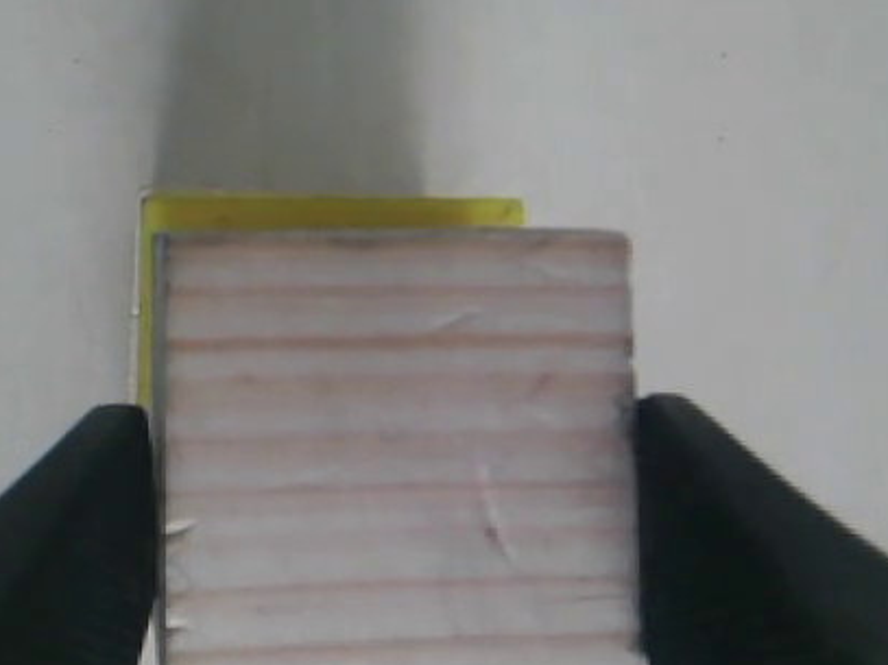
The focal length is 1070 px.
Question: What move in the plane perpendicular to the gripper's axis makes the tool tip face the medium cube head-on? Answer in millimetres.
Answer: 1 right, then 10 up

